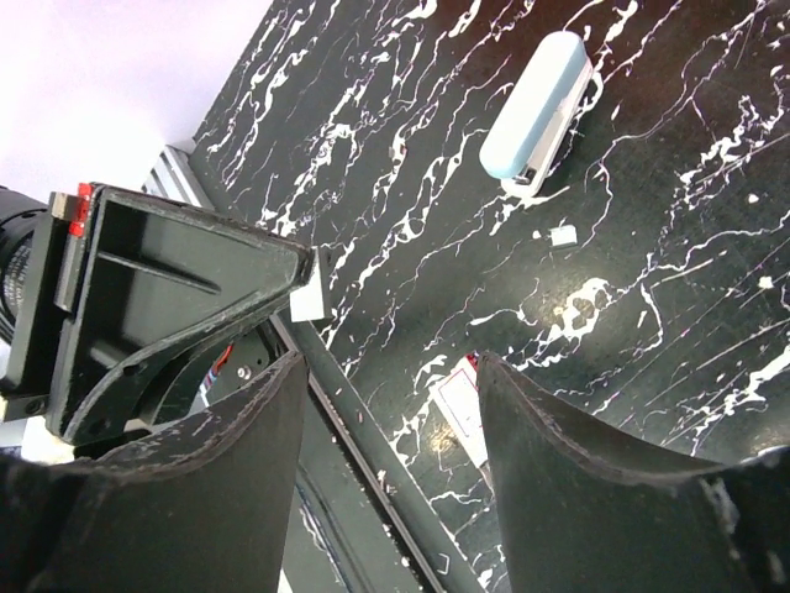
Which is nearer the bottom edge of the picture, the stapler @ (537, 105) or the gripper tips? the gripper tips
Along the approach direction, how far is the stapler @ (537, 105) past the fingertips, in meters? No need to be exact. roughly 0.21 meters
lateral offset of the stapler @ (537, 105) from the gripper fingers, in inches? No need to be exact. 4 inches to the right
